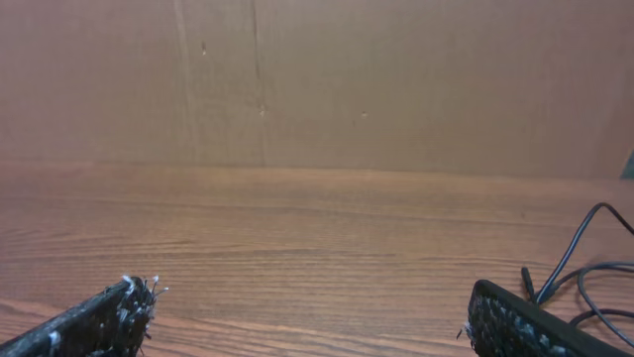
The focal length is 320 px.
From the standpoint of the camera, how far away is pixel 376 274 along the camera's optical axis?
0.366 m

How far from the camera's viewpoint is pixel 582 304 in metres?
0.319

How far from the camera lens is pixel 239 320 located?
1.020 ft

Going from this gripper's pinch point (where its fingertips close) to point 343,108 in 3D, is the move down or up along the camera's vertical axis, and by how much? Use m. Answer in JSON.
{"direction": "up", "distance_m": 0.160}

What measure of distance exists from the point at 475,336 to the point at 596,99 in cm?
63.9

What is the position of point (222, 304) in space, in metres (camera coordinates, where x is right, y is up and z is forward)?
(-0.094, -0.131, 0.329)

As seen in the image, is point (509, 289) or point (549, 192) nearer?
point (509, 289)

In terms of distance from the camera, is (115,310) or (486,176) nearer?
(115,310)

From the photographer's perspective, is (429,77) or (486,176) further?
(486,176)

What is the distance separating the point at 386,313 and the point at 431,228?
173mm

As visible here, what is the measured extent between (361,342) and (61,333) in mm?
269

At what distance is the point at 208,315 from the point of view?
12.46 inches

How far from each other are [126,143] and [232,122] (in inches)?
9.59

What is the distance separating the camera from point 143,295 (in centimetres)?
9.2

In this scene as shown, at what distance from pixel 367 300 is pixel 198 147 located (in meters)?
0.477

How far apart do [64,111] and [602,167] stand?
105.1 cm

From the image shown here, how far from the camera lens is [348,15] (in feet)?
1.727

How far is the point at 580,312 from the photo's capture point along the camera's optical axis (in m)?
0.311

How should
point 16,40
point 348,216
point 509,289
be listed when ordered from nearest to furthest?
point 509,289, point 348,216, point 16,40

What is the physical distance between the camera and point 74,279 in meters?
0.366

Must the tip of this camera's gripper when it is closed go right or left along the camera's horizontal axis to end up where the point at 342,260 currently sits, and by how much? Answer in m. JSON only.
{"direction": "right", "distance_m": 0.034}

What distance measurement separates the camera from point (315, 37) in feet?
1.792

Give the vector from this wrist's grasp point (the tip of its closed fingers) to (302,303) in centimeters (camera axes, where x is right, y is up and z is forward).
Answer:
(-1.2, -9.5, 23.4)

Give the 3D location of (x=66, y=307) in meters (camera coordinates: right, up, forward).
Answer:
(-0.255, -0.135, 0.329)

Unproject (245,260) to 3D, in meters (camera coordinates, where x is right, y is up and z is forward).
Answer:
(-0.084, -0.102, 0.392)

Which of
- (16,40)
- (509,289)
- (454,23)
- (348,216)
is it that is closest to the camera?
(509,289)

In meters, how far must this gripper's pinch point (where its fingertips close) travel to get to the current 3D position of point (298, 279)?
0.279
